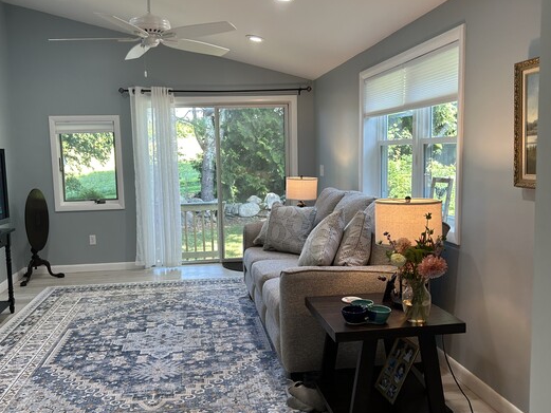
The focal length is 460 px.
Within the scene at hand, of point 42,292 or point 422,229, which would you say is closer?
point 422,229

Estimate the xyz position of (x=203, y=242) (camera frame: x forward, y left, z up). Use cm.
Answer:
(593, 94, -47)

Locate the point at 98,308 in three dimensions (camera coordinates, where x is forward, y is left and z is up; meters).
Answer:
(4.01, 1.57, -0.91)

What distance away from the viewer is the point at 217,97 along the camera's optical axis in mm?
5428

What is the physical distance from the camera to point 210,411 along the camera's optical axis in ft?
7.84

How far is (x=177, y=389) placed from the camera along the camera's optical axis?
2.61m

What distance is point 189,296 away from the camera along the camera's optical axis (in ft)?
14.3

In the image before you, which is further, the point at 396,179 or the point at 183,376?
the point at 396,179

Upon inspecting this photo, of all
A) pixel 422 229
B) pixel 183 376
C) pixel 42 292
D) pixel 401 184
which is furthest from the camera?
pixel 42 292

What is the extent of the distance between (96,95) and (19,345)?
302cm

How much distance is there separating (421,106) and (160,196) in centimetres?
321

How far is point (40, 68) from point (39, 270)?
233cm

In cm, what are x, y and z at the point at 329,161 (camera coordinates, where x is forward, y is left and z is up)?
(513, -59, 50)

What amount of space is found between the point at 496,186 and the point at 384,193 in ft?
5.21

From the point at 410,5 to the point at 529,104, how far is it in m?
1.14

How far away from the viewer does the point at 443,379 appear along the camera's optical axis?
2770 millimetres

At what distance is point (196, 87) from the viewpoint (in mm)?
5375

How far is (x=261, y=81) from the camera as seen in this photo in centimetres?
549

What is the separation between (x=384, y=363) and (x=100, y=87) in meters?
4.35

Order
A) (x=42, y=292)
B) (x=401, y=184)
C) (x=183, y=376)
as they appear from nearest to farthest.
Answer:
(x=183, y=376) → (x=401, y=184) → (x=42, y=292)

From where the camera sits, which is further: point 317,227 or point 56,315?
point 56,315

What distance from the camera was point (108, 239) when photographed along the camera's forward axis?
5.38 meters

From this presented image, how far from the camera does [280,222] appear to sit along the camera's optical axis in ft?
13.3
